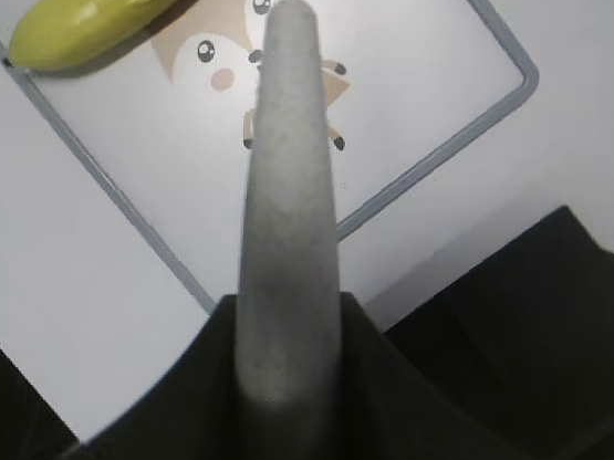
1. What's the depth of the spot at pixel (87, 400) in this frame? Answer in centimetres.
33.9
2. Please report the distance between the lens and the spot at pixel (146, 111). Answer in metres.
0.301
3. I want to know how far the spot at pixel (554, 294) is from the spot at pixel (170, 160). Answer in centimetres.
21.3
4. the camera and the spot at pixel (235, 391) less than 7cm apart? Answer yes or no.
No
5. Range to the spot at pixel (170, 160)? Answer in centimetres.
30.4
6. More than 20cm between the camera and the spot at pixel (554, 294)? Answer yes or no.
Yes
